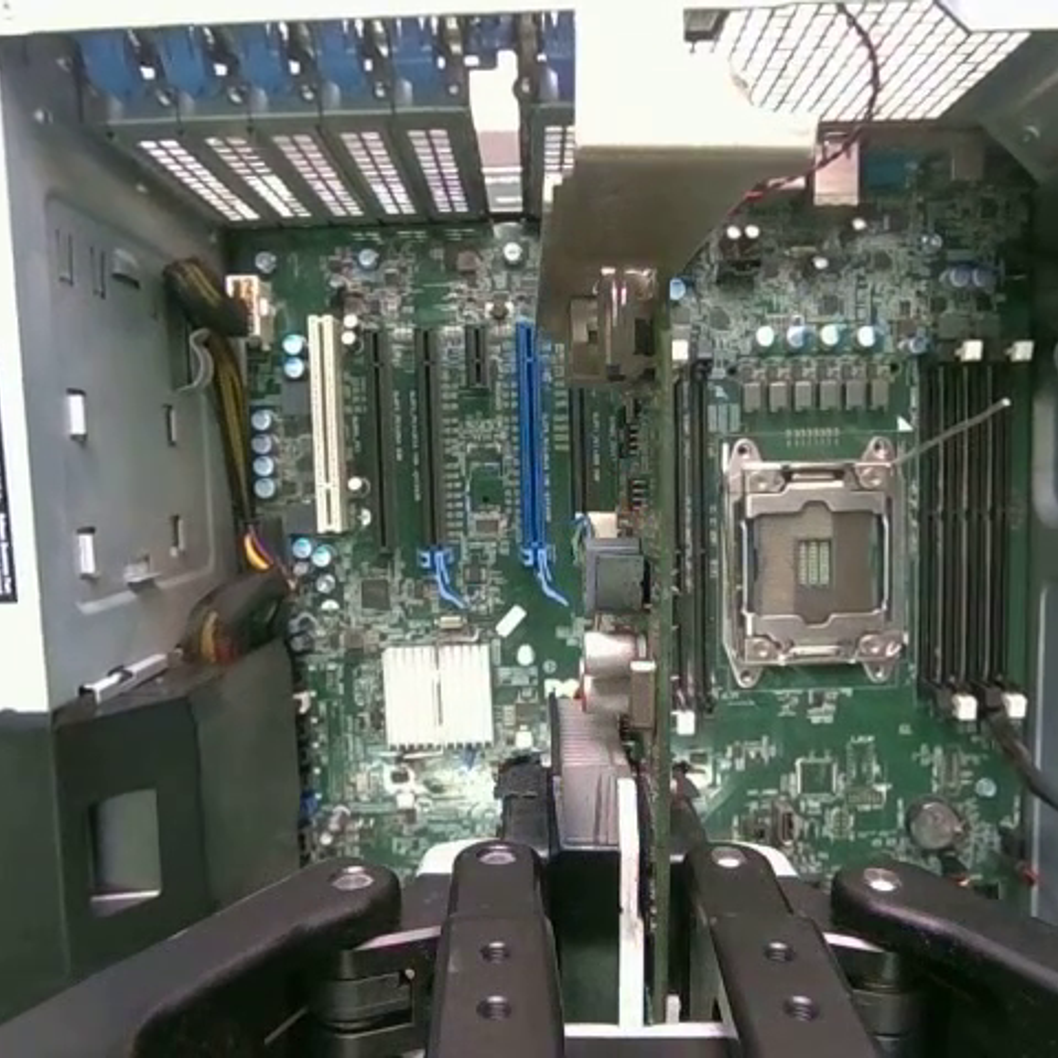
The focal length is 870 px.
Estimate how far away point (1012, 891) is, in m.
0.372
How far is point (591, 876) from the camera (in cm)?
11.4
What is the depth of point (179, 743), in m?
0.244
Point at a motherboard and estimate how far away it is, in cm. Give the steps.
Location: (827, 567)
Opposite edges: (263, 520), (1026, 520)
Apparent span = 1026 - 263 = 763 px
Actual span: about 31.4 cm
Depth = focal length * actual span / apparent span = 870 * 31.4 / 763 = 35.8 cm
